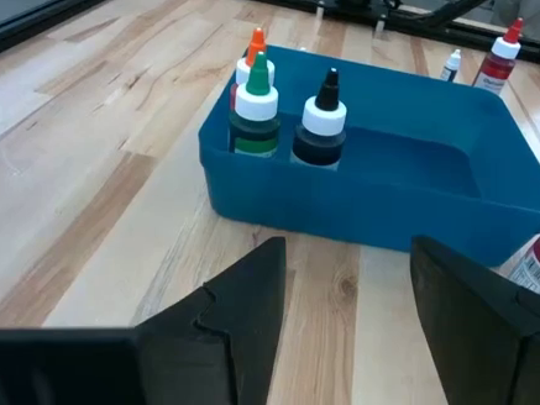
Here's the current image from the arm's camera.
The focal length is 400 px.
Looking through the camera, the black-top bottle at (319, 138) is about 10.0 inches away.
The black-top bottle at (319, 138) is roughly 1.0 inches across.
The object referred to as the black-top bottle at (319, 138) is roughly 2.4 inches long.
